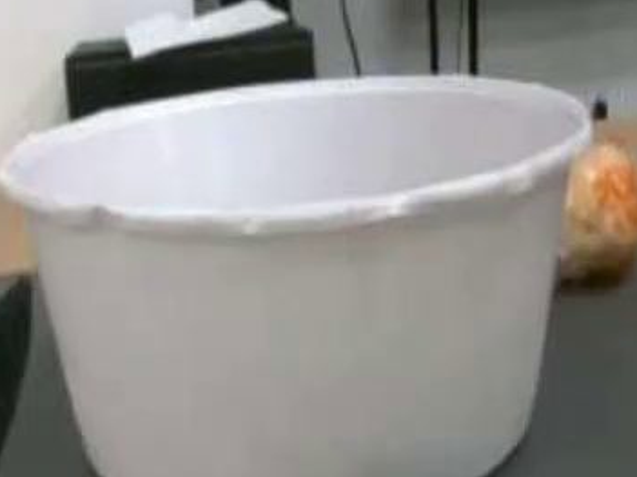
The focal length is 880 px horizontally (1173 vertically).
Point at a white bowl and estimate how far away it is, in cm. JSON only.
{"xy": [296, 276], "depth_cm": 25.9}
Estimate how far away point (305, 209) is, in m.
0.249
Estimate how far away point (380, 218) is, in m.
0.252
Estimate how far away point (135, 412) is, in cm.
29.1
